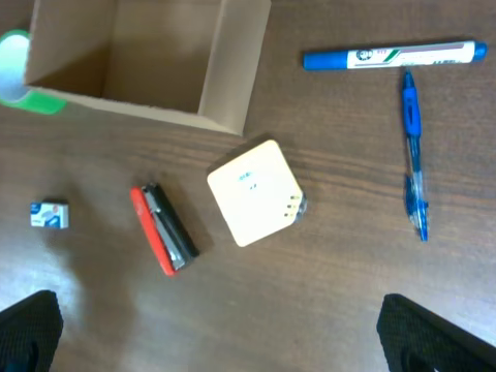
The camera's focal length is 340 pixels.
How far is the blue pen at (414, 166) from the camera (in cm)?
28.6
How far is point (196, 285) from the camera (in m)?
0.365
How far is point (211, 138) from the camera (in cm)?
35.4
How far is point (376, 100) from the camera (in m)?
0.296
